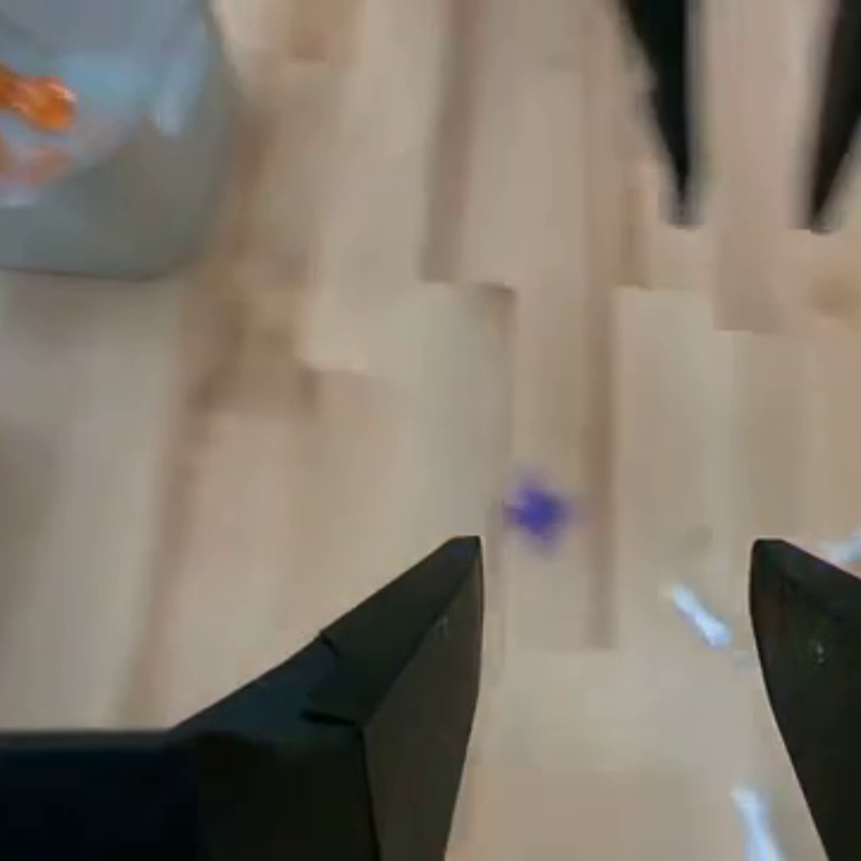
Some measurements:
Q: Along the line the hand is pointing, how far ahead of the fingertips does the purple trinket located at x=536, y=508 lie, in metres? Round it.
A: 0.18 metres.
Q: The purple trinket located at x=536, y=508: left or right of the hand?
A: Left.
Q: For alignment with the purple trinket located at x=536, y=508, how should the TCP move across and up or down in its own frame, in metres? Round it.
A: Left by 0.02 metres, then down by 0.07 metres.
